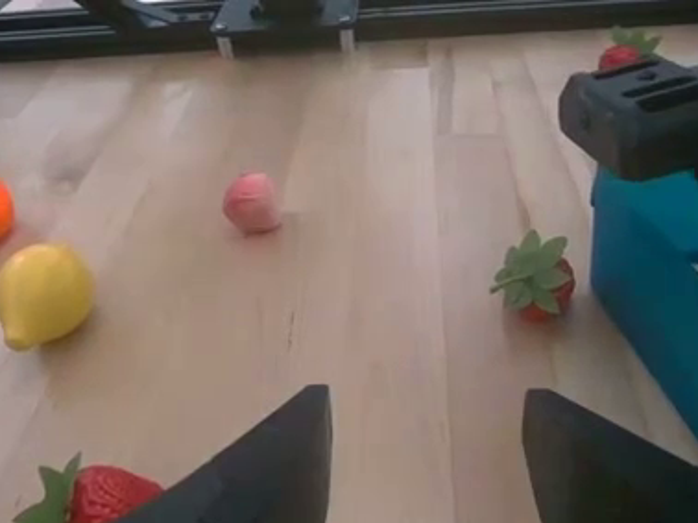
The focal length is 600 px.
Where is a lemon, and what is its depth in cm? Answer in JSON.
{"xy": [43, 292], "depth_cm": 28.0}
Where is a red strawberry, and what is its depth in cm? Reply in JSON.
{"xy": [637, 43], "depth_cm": 42.2}
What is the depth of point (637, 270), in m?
0.257
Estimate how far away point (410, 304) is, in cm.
30.4
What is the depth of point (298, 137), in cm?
42.5
